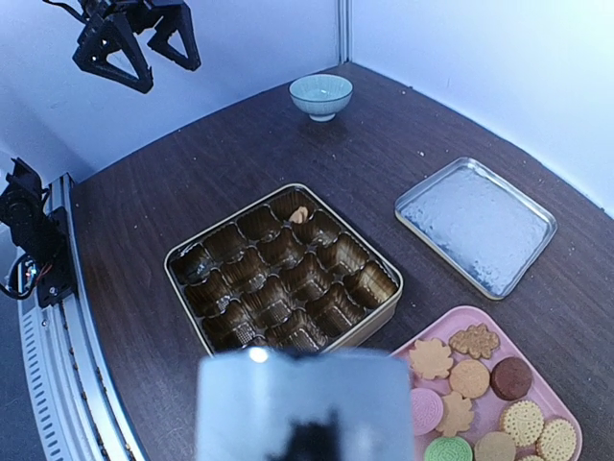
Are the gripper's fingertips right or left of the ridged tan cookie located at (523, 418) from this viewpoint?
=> left
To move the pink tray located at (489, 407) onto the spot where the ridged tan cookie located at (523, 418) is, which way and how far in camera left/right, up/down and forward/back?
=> right 3.0cm, down 0.9cm, back 2.0cm
